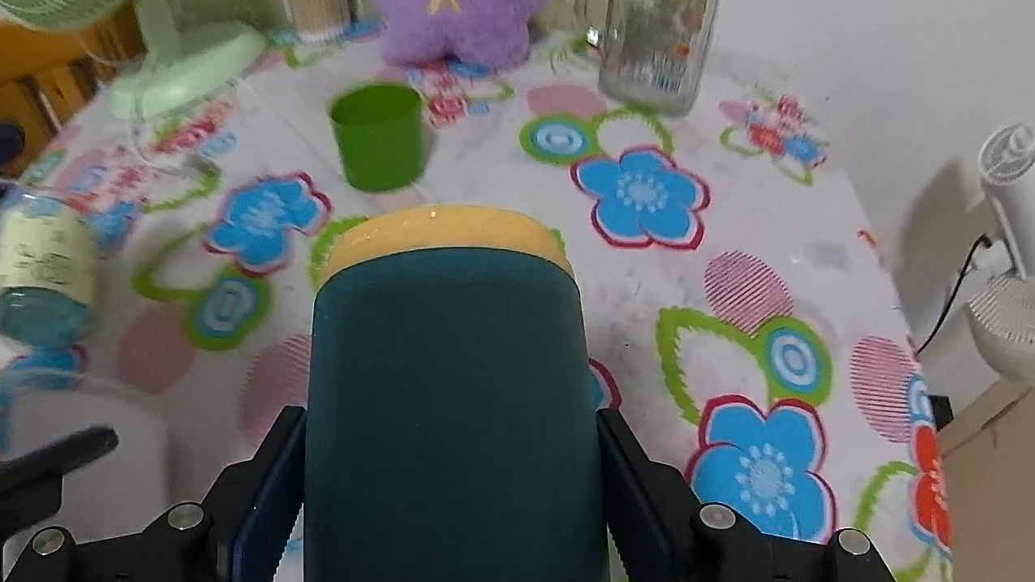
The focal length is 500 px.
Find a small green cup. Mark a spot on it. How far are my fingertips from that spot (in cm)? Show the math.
Where the fingertips would meet: at (454, 426), depth ~ 12.9 cm
Small green cup: at (378, 135), depth ~ 25.1 cm
Ahead = object depth - fingertip depth = 25.1 - 12.9 = 12.2 cm
Right of the fingertips ~ -3.9 cm
Down from the fingertips ~ -11.6 cm
Distance = sqrt(ahead**2 + right**2 + down**2) = sqrt(12.2**2 + (-3.9)**2 + (-11.6)**2) = 17.3 cm
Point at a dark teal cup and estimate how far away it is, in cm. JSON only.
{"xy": [456, 448], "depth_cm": 8.4}
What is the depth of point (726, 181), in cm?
28.0
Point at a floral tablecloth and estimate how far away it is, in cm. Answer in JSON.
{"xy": [740, 253], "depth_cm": 24.2}
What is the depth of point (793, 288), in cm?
22.5
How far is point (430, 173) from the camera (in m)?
0.29
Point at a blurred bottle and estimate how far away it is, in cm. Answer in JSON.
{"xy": [41, 273], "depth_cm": 18.9}
